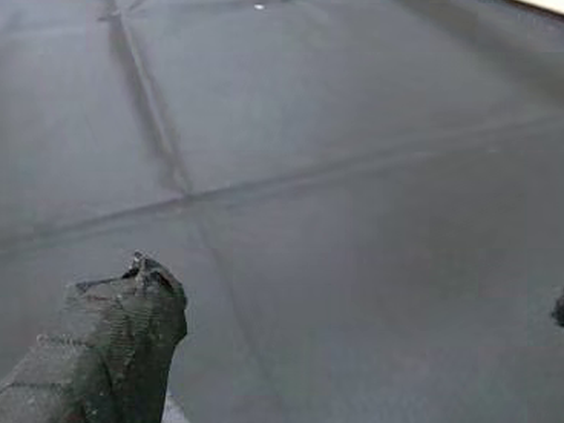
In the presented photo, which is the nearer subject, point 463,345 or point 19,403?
point 19,403

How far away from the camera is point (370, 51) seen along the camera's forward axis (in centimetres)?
34.2

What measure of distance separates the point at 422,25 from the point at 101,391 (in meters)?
0.335

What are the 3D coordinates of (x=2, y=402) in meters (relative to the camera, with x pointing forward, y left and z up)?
(0.066, 0.029, -0.020)

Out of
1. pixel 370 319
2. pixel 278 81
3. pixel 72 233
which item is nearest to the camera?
pixel 370 319

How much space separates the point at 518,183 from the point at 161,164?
0.489 ft

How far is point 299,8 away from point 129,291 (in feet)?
1.087

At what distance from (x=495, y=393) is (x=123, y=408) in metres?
0.138

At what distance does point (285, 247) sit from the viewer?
0.759 ft

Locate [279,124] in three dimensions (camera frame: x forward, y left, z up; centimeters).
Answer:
(28.9, 0.1, 3.9)

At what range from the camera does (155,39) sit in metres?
0.361

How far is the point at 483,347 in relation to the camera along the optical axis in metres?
0.195

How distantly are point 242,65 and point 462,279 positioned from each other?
17.7 centimetres

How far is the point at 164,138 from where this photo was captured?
0.284 m

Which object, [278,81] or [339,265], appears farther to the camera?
[278,81]

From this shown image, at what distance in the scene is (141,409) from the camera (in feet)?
0.276

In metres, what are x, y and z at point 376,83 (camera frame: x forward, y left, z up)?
(0.316, -0.048, 0.065)

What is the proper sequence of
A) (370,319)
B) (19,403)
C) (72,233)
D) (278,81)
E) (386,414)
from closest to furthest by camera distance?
(19,403) < (386,414) < (370,319) < (72,233) < (278,81)

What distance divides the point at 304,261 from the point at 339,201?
3.4 centimetres

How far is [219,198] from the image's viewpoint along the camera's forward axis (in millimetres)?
252

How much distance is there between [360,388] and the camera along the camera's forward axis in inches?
7.33

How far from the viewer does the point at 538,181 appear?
0.251 metres
